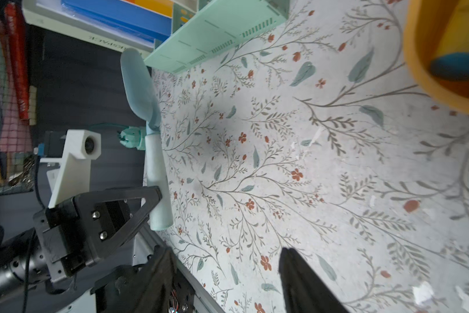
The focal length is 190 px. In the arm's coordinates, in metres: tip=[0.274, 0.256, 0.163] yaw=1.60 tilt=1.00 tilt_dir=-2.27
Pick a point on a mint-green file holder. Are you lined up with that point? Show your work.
Mint-green file holder: pixel (249, 9)
Going straight down, the gripper lands at: (345, 215)
Offset right in the picture: about -0.075 m
Offset up in the picture: about 0.229 m
Picture right, in the arm's axes = (cos(yaw), sin(yaw)) = (cos(1.60), sin(1.60)) = (-0.029, 1.000)
Picture up, in the arm's axes = (-sin(yaw), cos(yaw)) = (-1.000, -0.029)
Move = offset right * picture right + offset up * picture up = -0.075 * (-0.029, 1.000) + 0.229 * (-1.000, -0.029) = (-0.227, -0.082) m
Goal = tip + move = (0.274, 0.256) + (-0.227, -0.082) = (0.047, 0.174) m
Distance to move = sqrt((-0.227)^2 + (-0.082)^2) = 0.241 m
Lined up (within 0.02 m)? 0.241 >= 0.02, so no
